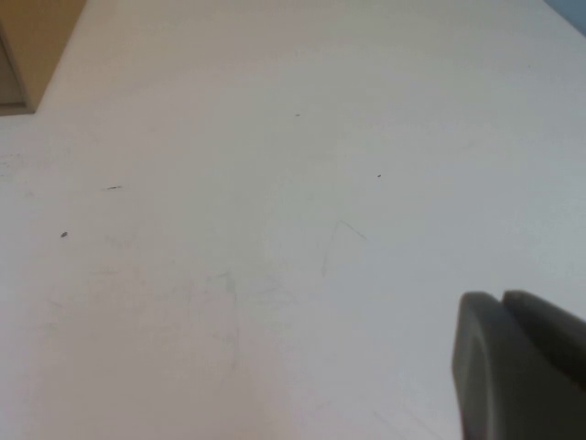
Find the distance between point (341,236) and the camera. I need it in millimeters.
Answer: 313 mm
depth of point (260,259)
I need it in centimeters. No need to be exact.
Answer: 30 cm
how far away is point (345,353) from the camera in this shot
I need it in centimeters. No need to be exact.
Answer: 26 cm
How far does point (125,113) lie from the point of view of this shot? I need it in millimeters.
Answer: 418 mm
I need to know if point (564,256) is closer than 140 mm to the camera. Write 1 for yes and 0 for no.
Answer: 0
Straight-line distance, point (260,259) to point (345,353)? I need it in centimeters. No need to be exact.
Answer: 7 cm
